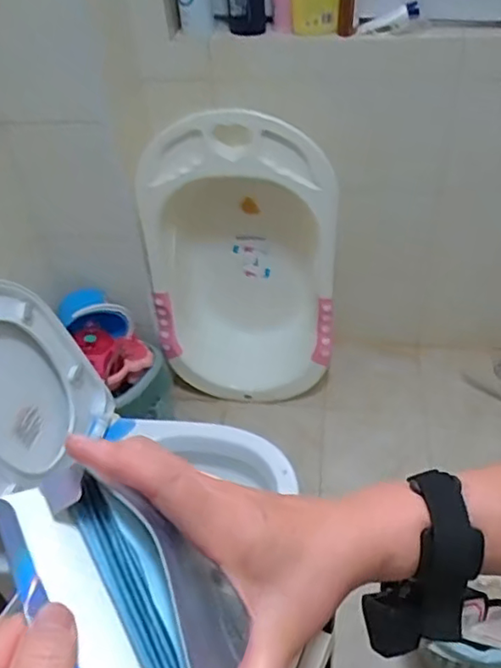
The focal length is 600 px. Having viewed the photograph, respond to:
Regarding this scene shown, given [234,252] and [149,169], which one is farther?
[234,252]

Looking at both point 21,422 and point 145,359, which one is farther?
point 145,359

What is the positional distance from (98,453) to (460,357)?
1.868m

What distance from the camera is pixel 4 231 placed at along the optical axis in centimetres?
155.2

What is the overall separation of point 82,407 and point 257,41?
3.326ft

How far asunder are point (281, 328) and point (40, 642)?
63.70 inches

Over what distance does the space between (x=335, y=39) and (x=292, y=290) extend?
0.663m

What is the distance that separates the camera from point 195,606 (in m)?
0.283

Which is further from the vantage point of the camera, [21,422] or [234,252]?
[234,252]

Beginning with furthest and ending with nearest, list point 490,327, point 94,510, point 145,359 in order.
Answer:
1. point 490,327
2. point 145,359
3. point 94,510

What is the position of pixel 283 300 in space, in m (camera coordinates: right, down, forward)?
(0.099, -0.099, 1.780)

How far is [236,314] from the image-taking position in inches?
71.89

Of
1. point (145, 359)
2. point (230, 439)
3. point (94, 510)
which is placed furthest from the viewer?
point (145, 359)

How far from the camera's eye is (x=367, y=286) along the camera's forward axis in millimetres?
1854

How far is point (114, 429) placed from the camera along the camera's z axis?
1.308 metres

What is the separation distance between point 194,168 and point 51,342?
0.570 meters

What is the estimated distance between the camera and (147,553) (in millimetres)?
279

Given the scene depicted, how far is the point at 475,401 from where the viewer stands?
185.7 cm

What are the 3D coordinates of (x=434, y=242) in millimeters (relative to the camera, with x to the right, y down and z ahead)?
(561, -277, 1808)

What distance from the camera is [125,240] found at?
5.375ft

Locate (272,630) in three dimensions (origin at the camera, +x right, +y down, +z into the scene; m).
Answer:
(0.010, 0.138, 0.281)

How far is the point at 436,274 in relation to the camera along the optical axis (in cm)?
189.4

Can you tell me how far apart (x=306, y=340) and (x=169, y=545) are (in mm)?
1578
